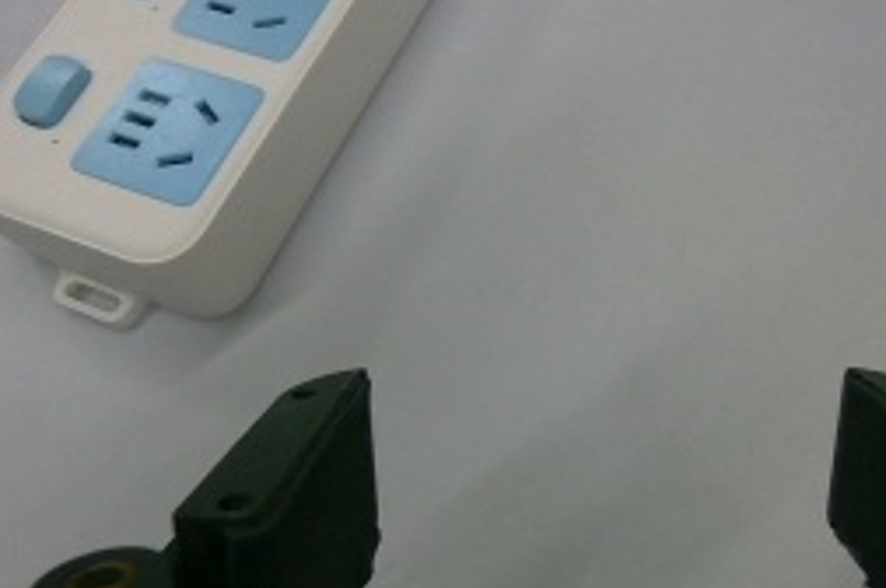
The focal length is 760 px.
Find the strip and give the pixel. <176, 106>
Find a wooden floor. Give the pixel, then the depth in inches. I don't see any wooden floor in this image.
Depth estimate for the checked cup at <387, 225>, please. I'd need a view that shows the checked cup, and this one doesn't.
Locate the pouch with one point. No pouch in view, so I can't say.
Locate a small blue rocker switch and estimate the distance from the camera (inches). <54, 92>, 6.8 in
